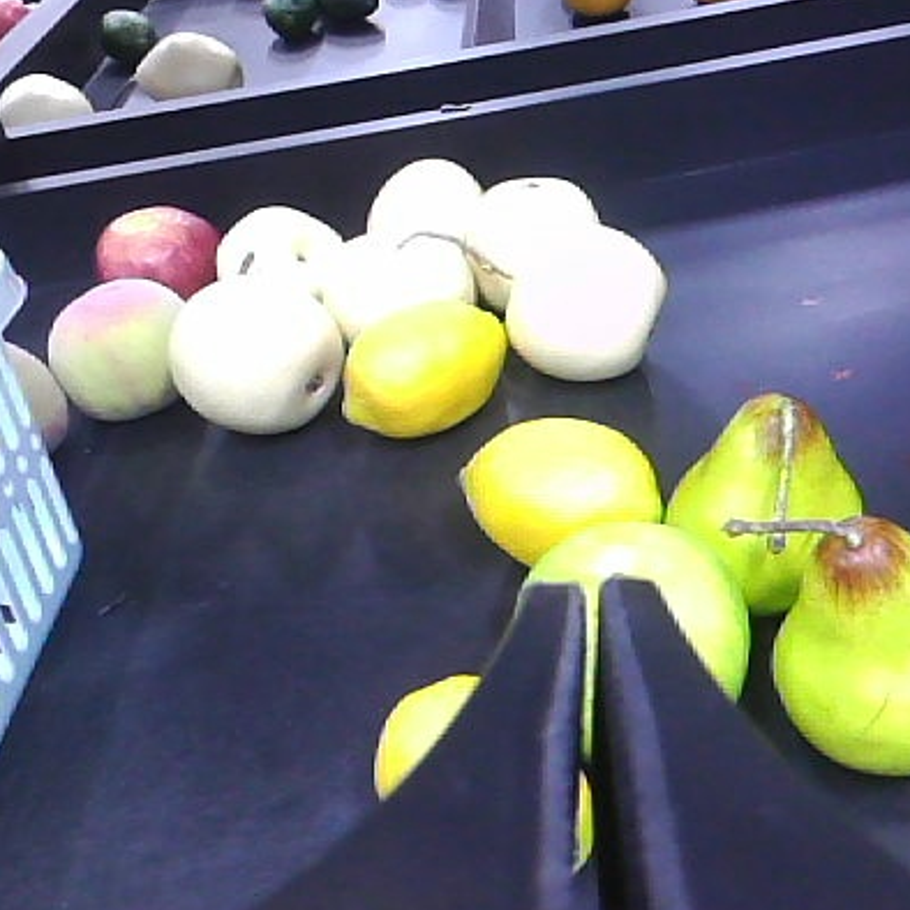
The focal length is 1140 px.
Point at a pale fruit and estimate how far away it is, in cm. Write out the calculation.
Location: (557, 474)
Edge pixels: (472, 511), (642, 452)
Size in the image = √((642 - 472)² + (511 - 452)²) = 180 px
Physical size ≈ 7.6 cm
Depth = focal length × physical size / size in the image = 1140 × 7.6 / 180 = 48.1 cm
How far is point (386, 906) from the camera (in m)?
0.06
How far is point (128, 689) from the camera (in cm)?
47.1
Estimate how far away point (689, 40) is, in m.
0.89
